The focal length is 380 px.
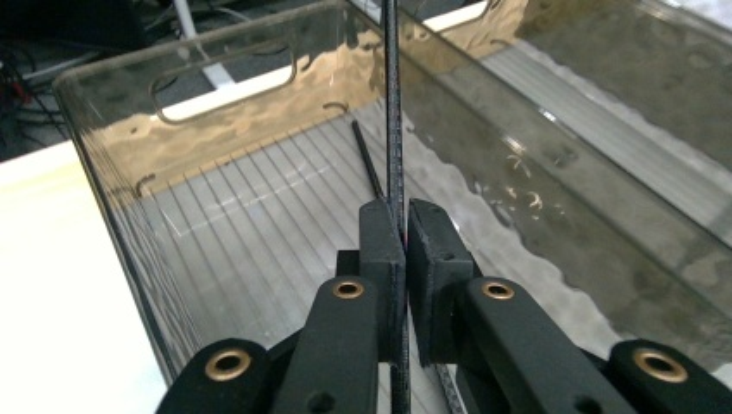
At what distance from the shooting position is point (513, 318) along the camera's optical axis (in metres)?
0.064

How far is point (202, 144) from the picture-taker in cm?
23.3

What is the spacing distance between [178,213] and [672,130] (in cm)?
34.7

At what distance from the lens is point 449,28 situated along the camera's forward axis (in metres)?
0.304

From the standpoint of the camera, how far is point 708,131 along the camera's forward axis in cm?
25.8

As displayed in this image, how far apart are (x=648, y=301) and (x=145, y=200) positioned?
25.3 centimetres

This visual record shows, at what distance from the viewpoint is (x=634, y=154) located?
271mm

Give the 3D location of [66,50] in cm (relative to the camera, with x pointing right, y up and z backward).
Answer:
(-104.5, 54.6, -129.5)

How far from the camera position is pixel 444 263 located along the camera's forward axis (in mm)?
78

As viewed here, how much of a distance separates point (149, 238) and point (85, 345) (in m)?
0.057

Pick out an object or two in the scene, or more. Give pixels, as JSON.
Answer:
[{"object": "thin black chopstick", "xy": [394, 130]}]

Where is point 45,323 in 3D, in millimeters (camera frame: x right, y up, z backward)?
(-155, -56, -180)

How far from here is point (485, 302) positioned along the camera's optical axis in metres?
0.068

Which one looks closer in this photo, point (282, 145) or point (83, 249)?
point (83, 249)

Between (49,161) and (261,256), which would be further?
(49,161)

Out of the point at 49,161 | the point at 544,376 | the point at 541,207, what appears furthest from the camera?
the point at 49,161

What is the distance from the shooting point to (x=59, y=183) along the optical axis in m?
0.234

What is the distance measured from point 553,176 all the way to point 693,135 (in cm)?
19.8
